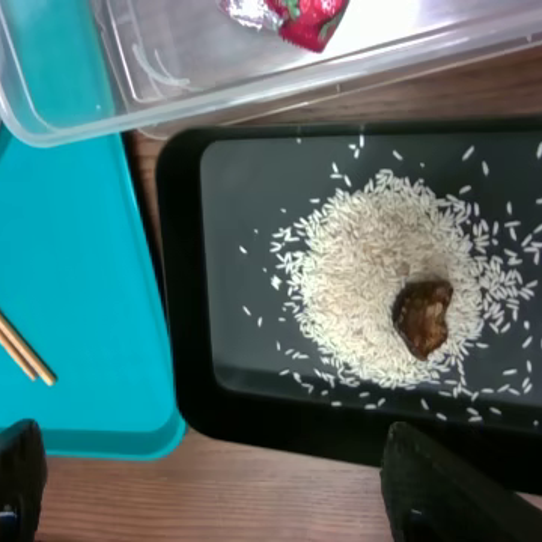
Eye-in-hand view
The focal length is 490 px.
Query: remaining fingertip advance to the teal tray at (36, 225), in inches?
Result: Looks like 10.0 inches.
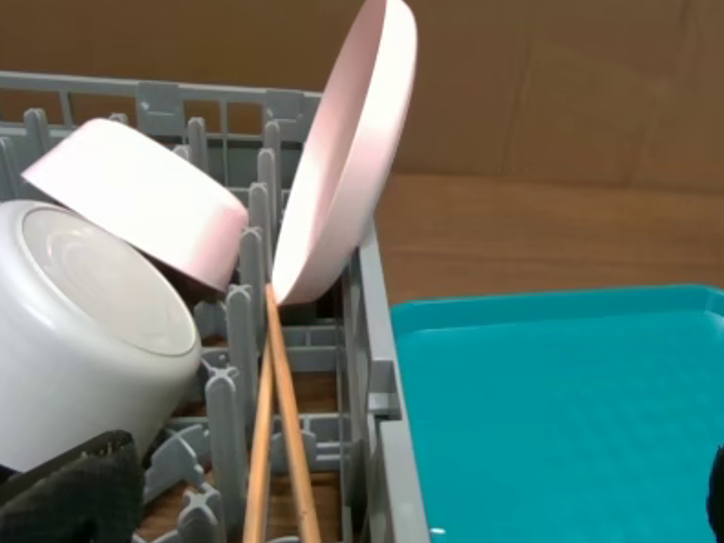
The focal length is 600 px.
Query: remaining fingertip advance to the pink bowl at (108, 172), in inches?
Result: Looks like 7.7 inches.
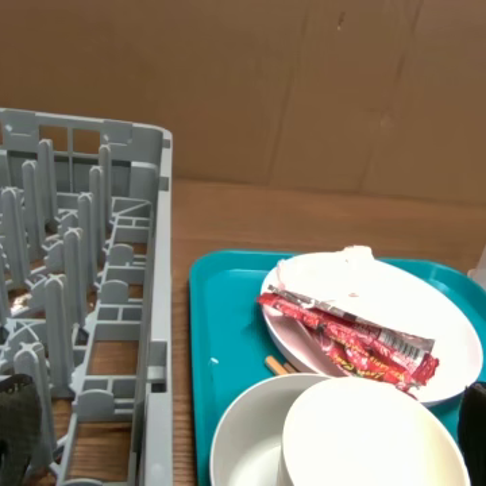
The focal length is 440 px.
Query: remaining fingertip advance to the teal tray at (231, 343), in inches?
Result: Looks like 8.1 inches.
